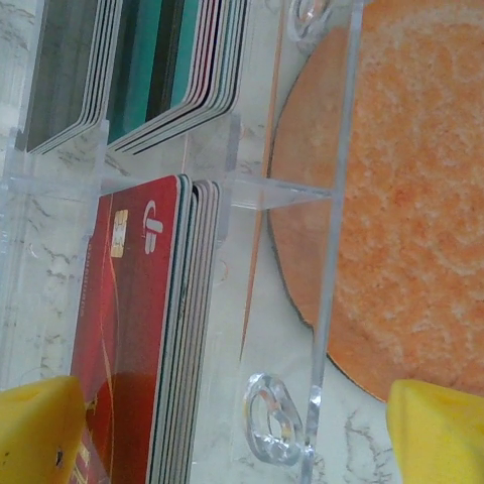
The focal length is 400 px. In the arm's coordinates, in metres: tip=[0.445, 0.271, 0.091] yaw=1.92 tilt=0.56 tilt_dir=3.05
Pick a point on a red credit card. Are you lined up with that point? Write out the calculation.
Red credit card: pixel (131, 246)
Going straight down, the gripper lands at: (190, 343)
Gap right in the image: about -0.024 m
Gap up in the image: about 0.035 m
Image right, in the arm's axes = (cos(yaw), sin(yaw)) = (cos(1.92), sin(1.92)) = (-0.342, 0.940)
Image up, in the arm's axes = (-sin(yaw), cos(yaw)) = (-0.940, -0.342)
Move = gap right * image right + gap up * image up = -0.024 * (-0.342, 0.940) + 0.035 * (-0.940, -0.342) = (-0.025, -0.035) m
New position = tip + move = (0.445, 0.271) + (-0.025, -0.035) = (0.420, 0.236) m
Length of the move = sqrt((-0.025)^2 + (-0.035)^2) = 0.043 m
Lined up (within 0.02 m)? 0.043 >= 0.02, so no
